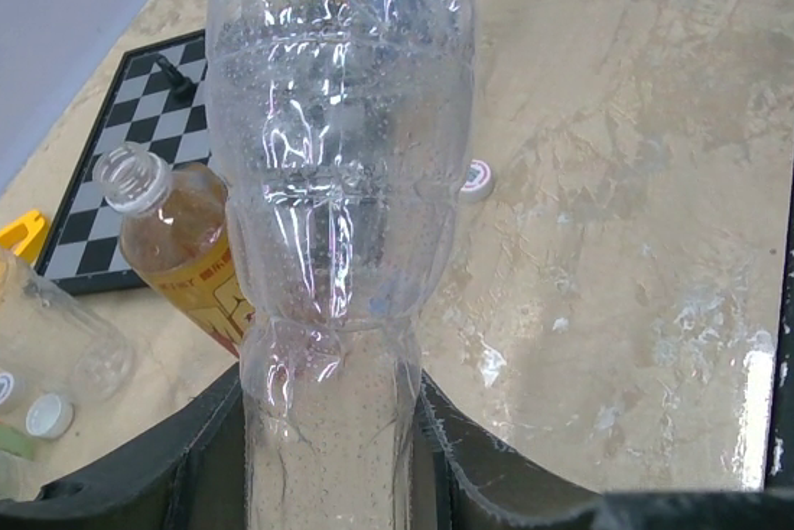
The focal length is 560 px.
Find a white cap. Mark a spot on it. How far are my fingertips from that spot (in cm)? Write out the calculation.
Where the fingertips would meet: pixel (328, 374), depth ≈ 14.8 cm
White cap: pixel (51, 415), depth ≈ 41.0 cm
Ahead = object depth − fingertip depth = 41.0 − 14.8 = 26.2 cm
Right of the fingertips ≈ -21.8 cm
Down from the fingertips ≈ 7.3 cm
Straight-line distance = √(ahead² + right² + down²) = √(26.2² + (-21.8)² + 7.3²) = 34.9 cm
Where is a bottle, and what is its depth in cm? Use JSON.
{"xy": [172, 233], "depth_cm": 25.8}
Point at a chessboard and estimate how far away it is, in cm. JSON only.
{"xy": [150, 114], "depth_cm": 54.9}
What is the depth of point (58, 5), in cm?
66.0
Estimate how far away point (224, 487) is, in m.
0.097
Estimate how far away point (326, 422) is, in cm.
10.2
